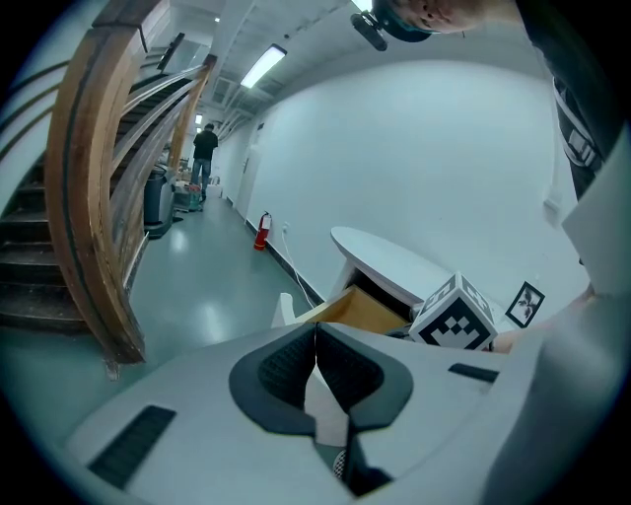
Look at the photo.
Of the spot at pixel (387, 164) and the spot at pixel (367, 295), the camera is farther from the spot at pixel (387, 164).
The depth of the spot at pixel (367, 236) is 22.5 in.
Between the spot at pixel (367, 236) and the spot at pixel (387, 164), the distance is 24.2 in.
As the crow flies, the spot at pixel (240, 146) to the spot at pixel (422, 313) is 191.6 in.
